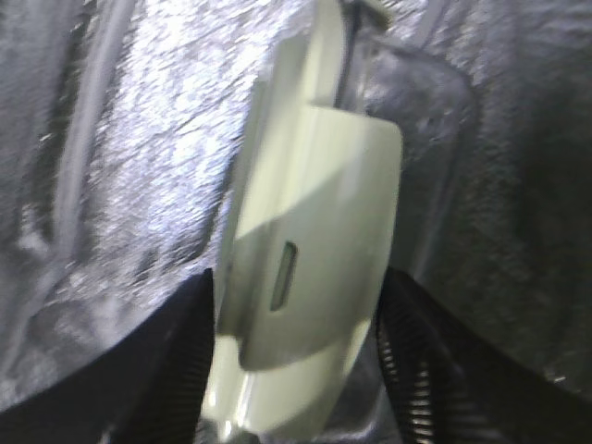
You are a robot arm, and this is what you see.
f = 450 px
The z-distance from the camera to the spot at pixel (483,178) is 17 cm.
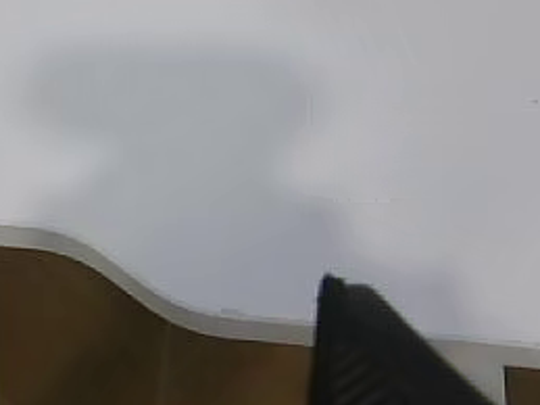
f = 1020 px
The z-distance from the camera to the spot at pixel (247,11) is 38 cm.
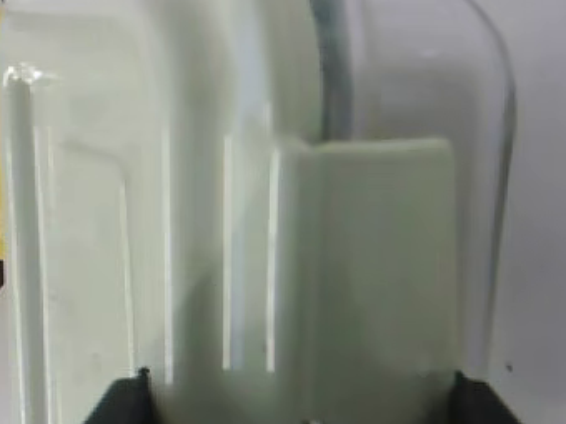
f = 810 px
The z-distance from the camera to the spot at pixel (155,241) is 10 cm.
